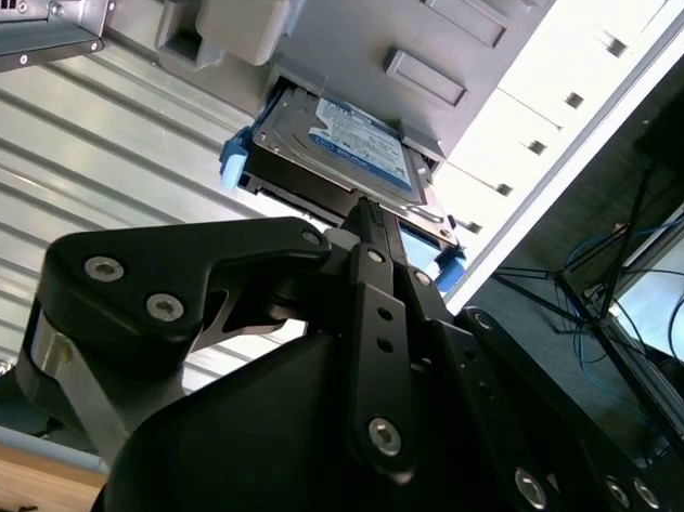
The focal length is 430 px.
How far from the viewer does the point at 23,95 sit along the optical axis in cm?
31.4

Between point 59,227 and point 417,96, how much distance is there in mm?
321

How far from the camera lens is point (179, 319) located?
0.238 feet

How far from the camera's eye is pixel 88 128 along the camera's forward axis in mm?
325

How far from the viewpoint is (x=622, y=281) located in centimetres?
120.0

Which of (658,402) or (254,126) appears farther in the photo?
(658,402)

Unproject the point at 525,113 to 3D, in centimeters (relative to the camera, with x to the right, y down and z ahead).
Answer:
(13.4, -10.5, 31.3)

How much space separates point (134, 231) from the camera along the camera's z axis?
0.086 meters

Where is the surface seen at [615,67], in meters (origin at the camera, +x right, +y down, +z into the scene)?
(0.189, -0.131, 0.295)

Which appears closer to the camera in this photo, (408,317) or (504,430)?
(504,430)

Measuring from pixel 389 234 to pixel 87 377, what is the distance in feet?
0.323

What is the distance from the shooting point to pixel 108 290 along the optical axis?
7.1 cm

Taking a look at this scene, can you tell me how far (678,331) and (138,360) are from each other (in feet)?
5.277

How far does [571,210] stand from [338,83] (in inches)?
45.27

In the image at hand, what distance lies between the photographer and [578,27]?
0.926 ft

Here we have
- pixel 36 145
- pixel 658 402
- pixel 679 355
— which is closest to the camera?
pixel 36 145

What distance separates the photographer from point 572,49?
11.39 inches

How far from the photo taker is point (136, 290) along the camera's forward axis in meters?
0.073

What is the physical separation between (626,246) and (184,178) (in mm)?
1103

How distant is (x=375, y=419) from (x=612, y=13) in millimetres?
328

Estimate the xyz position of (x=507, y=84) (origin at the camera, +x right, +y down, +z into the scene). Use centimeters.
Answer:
(11.7, -12.1, 30.2)

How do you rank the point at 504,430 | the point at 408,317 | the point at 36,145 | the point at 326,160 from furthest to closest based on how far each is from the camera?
the point at 36,145, the point at 326,160, the point at 408,317, the point at 504,430

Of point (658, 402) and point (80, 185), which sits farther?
point (658, 402)
